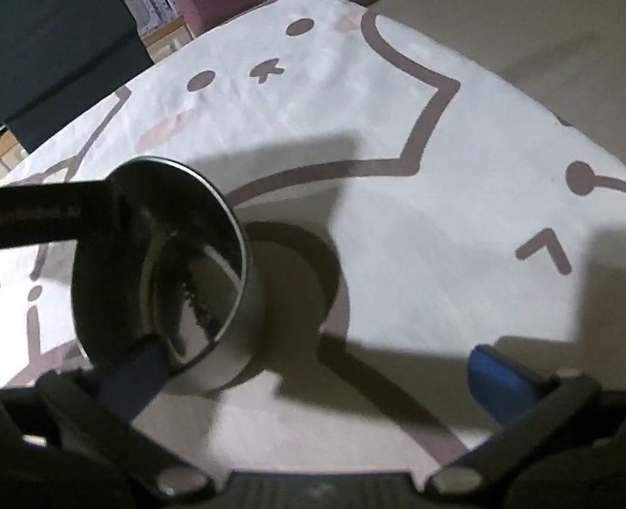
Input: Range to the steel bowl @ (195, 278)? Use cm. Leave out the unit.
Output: 20.1
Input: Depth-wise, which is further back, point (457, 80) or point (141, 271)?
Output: point (457, 80)
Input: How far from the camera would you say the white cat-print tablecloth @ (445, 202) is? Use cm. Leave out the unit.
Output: 20.6
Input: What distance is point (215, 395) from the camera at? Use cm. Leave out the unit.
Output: 18.9
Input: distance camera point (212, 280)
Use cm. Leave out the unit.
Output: 19.9
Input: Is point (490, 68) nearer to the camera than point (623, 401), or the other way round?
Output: point (623, 401)
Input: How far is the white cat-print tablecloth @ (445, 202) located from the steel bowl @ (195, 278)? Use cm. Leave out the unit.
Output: 11.8
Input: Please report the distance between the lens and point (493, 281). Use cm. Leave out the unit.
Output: 17.8
